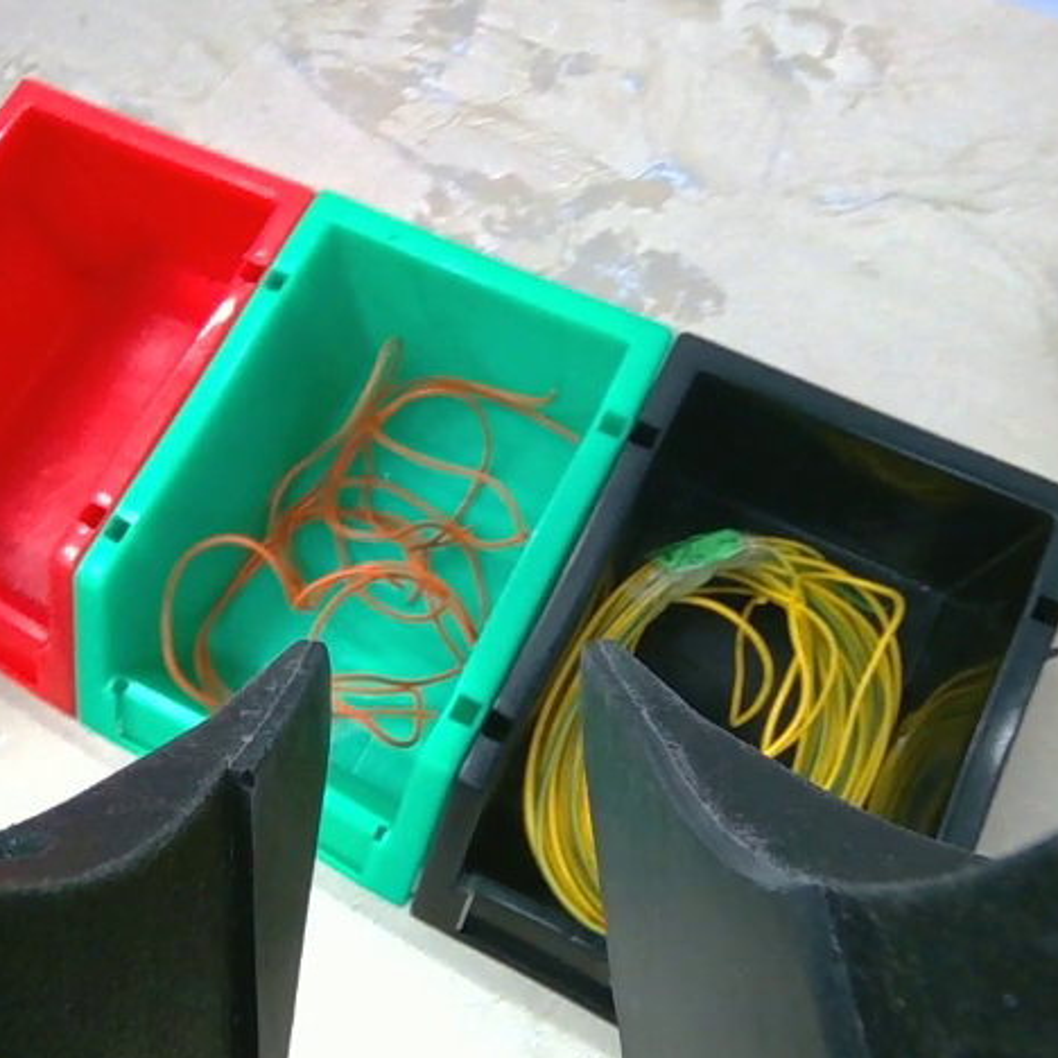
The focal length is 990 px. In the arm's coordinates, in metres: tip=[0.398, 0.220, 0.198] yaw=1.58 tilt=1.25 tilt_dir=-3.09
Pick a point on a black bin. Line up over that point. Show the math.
Black bin: at (753, 453)
Where the gripper would land: (501, 763)
Offset right in the image ≈ 0.077 m
Offset up in the image ≈ 0.098 m
Image right, in the arm's axes = (cos(yaw), sin(yaw)) = (cos(1.58), sin(1.58)) = (-0.009, 1.000)
Image up, in the arm's axes = (-sin(yaw), cos(yaw)) = (-1.000, -0.009)
Move = offset right * image right + offset up * image up = 0.077 * (-0.009, 1.000) + 0.098 * (-1.000, -0.009) = (-0.099, 0.076) m
Goal = tip + move = (0.398, 0.220) + (-0.099, 0.076) = (0.299, 0.296) m
Length of the move = sqrt((-0.099)^2 + 0.076^2) = 0.125 m
Lined up before the move (within 0.02 m)? 0.125 >= 0.02, so no
